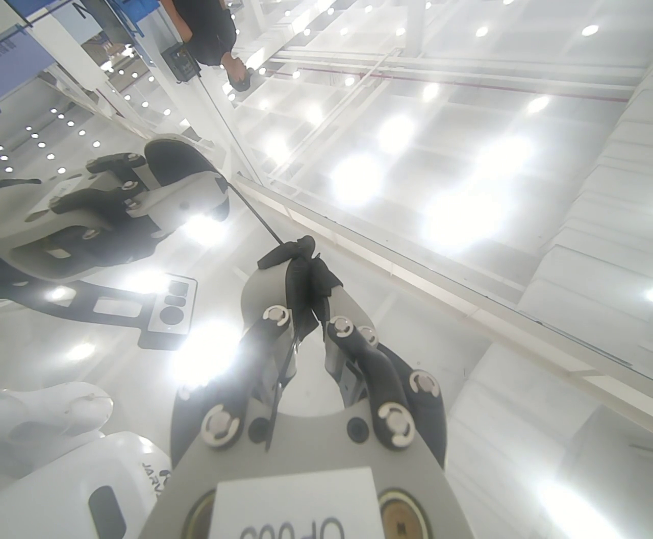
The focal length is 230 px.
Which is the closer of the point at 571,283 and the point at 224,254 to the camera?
the point at 571,283

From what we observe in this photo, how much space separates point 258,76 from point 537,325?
11.95 m

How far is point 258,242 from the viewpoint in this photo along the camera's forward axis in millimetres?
7975

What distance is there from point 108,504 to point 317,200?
7.46 metres

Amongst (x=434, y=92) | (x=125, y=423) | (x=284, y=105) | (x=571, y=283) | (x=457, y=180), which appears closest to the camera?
(x=571, y=283)

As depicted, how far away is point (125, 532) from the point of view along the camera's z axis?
27.8cm

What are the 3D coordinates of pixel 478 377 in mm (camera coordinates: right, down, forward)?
(4144, 2769, 5722)

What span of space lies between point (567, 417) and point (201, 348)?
31.285ft

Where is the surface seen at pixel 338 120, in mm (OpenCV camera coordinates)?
(885, -5329, 8243)

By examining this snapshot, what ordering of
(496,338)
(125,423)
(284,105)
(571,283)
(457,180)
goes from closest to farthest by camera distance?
(571,283)
(496,338)
(457,180)
(125,423)
(284,105)

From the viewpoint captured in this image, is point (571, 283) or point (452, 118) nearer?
point (571, 283)

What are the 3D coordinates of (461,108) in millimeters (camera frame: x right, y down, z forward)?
(4387, -4725, 6771)

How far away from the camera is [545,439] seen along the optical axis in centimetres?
520.3

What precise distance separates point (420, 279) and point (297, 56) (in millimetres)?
9785

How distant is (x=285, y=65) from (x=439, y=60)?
18.542ft

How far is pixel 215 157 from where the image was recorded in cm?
779.2

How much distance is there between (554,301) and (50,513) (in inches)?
272.39

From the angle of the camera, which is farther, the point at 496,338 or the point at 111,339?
the point at 111,339

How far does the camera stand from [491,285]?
16.904 ft

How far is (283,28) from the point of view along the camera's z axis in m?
7.99

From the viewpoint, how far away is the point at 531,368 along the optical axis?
5.55 m

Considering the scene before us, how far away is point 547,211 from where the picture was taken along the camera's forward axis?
16.992 ft

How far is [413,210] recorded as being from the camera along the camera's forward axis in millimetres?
6145
